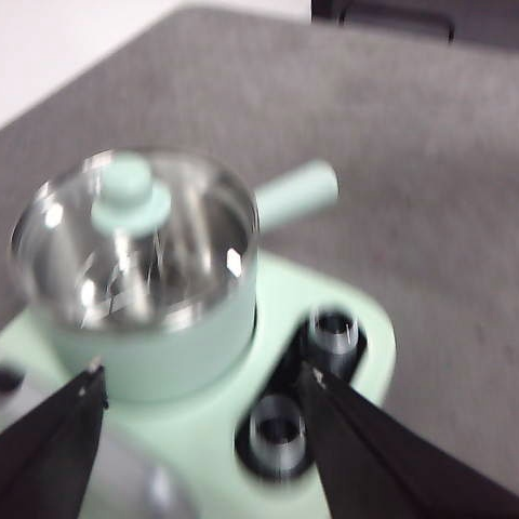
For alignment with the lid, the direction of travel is left.
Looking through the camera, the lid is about 12.0 in away.
